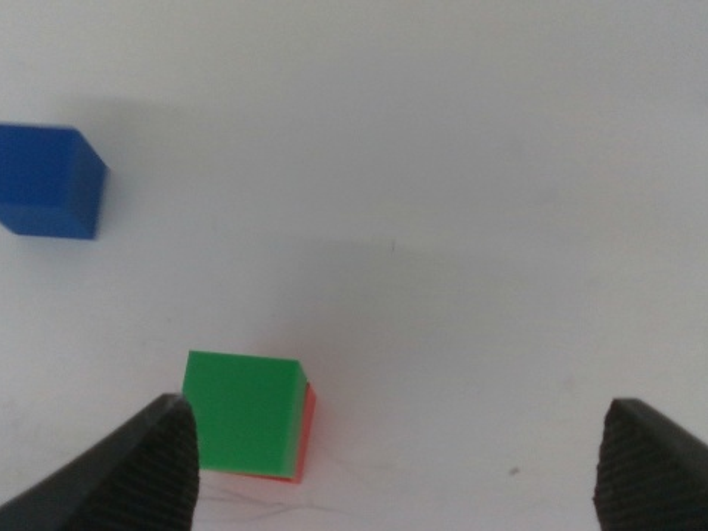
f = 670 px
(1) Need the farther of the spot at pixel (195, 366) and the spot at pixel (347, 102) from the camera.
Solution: The spot at pixel (347, 102)
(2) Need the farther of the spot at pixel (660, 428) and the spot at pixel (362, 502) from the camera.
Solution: The spot at pixel (362, 502)
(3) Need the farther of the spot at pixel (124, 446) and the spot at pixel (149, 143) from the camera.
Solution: The spot at pixel (149, 143)
